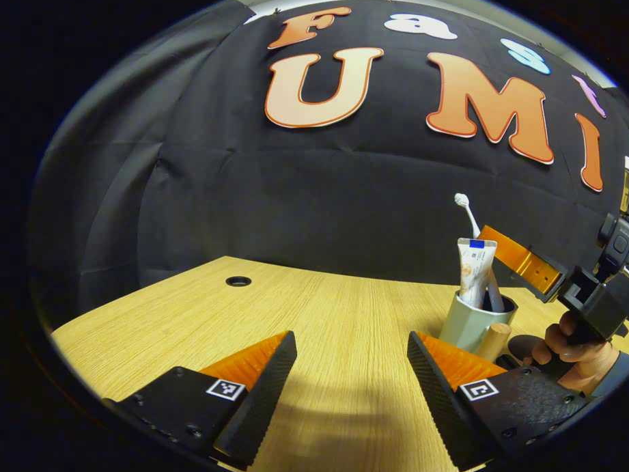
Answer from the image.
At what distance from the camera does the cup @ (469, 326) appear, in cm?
It's roughly 18.4 centimeters from the lens.
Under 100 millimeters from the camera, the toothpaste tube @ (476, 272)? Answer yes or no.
no
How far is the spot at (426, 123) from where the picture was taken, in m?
0.388 meters, roughly.
